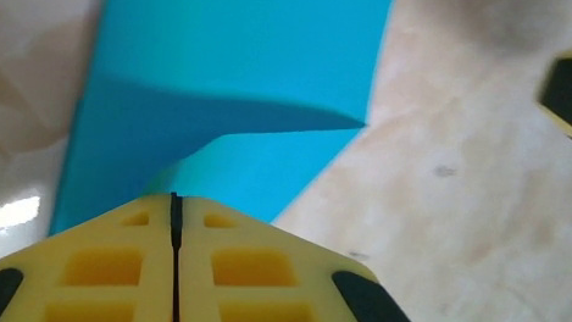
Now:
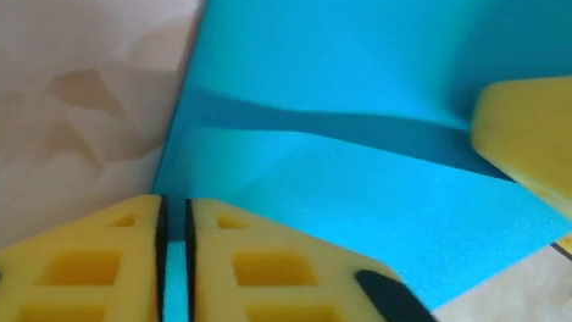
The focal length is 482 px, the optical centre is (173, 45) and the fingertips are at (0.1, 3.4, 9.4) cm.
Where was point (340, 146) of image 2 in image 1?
[249, 129]
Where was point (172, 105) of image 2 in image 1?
[76, 96]
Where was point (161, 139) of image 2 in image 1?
[67, 129]
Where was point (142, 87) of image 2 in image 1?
[43, 81]
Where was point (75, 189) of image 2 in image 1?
out of view
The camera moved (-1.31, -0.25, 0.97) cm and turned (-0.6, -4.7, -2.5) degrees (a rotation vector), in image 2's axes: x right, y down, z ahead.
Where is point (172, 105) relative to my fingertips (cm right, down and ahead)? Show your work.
In image 1: (76, 96)
Lens distortion: small
With the camera's turn undone = (76, 96) rotated by (0.6, 4.7, 2.5) degrees = (115, 87)
Disparity in x = 115 - 172 = -57 px
Pixels from centre = 115 - 173 = -58 px
Depth = (focal length * move right - pixels from centre * move ahead) / disparity = (482 * (-1.31) - (-58) * 0.97) / (-57) = (-631.42 - (-56.26)) / (-57) = -575.16 / (-57) = 10.1 cm
Right of the camera = (x - centre x) * depth / focal length = (172 - 173) * 10.1 / 482 = 0.0 cm
Down from the camera = (y - centre y) * depth / focal length = (105 - 45) * 10.1 / 482 = 1.3 cm
From the fingertips = (right, down, depth) - fingertips = (0.0, 1.3, 10.1) - (0.1, 3.4, 9.4) = (-0.1, -2.1, 0.7) cm
If I closed now, would that point be between the fingertips? no
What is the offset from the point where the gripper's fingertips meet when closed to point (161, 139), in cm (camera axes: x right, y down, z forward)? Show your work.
In image 1: (67, 129)
Lens distortion: small
With the camera's turn undone = (67, 129) rotated by (0.6, 4.7, 2.5) degrees = (105, 119)
Disparity in x = 105 - 161 = -56 px
Pixels from centre = 105 - 173 = -68 px
Depth = (focal length * move right - pixels from centre * move ahead) / disparity = (482 * (-1.31) - (-68) * 0.97) / (-56) = (-631.42 - (-65.96)) / (-56) = -565.46 / (-56) = 10.1 cm
Right of the camera = (x - centre x) * depth / focal length = (161 - 173) * 10.1 / 482 = -0.3 cm
Down from the camera = (y - centre y) * depth / focal length = (139 - 45) * 10.1 / 482 = 2.0 cm
From the fingertips = (right, down, depth) - fingertips = (-0.3, 2.0, 10.1) - (0.1, 3.4, 9.4) = (-0.4, -1.4, 0.7) cm
If I closed now, would that point be between the fingertips? maybe
